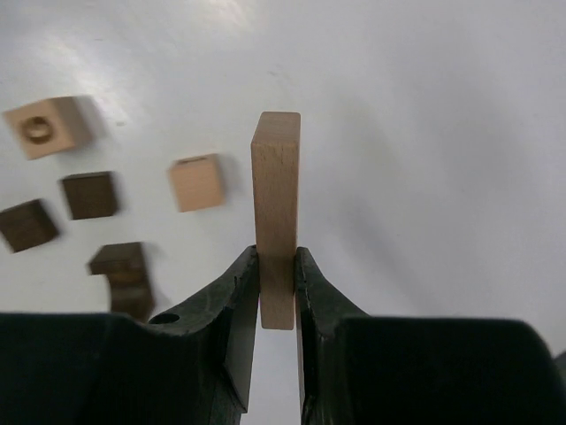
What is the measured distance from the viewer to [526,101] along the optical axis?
26.3 centimetres

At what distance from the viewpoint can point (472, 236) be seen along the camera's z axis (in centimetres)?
30.1

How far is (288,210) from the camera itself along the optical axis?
12.5 centimetres

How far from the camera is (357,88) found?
0.246 m

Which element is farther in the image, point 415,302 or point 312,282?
point 415,302

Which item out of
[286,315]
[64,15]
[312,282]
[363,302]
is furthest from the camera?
[363,302]

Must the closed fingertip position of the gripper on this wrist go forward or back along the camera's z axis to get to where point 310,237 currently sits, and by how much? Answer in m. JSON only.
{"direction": "forward", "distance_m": 0.134}

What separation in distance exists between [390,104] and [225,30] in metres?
0.125

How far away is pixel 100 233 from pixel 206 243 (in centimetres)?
7.9

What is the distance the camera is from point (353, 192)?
274 mm

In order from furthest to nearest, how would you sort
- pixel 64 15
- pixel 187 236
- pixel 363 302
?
pixel 363 302
pixel 187 236
pixel 64 15

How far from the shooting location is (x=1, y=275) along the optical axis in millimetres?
265

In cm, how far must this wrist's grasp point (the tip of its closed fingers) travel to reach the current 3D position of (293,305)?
2.4

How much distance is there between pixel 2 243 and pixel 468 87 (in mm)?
364

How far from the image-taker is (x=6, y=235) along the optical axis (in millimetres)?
240

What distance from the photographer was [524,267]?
0.320 metres

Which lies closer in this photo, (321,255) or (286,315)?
(286,315)

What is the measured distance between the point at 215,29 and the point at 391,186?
0.556 feet

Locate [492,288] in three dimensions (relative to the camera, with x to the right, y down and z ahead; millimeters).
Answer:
(189, 73, 324)

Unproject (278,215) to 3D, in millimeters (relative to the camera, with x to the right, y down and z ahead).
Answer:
(-4, 2, 126)

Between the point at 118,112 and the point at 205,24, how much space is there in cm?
8.2

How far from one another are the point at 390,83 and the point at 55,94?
22.7 cm

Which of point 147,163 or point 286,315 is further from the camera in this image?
point 147,163

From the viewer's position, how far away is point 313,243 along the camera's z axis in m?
0.285

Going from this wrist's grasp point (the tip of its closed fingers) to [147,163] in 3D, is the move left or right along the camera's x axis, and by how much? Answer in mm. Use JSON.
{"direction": "left", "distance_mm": 97}

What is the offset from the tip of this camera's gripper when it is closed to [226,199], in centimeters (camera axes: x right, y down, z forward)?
(-4.3, -2.7, 11.5)

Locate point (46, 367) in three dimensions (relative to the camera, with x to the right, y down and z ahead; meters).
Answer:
(-0.022, 0.014, 0.031)
